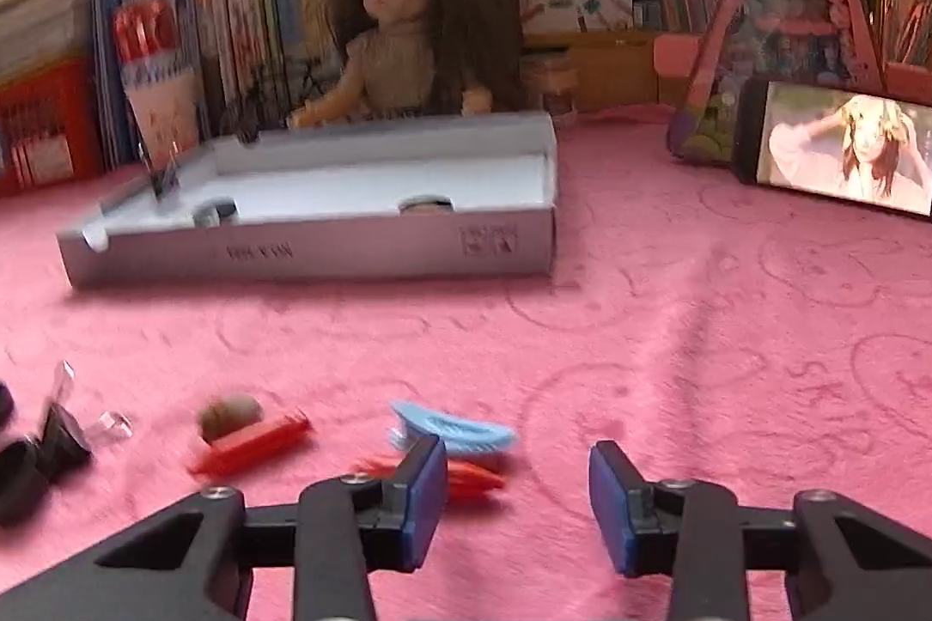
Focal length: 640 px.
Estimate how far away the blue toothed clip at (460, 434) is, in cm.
19.9
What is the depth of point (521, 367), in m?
0.24
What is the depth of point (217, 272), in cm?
31.7
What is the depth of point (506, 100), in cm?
54.9
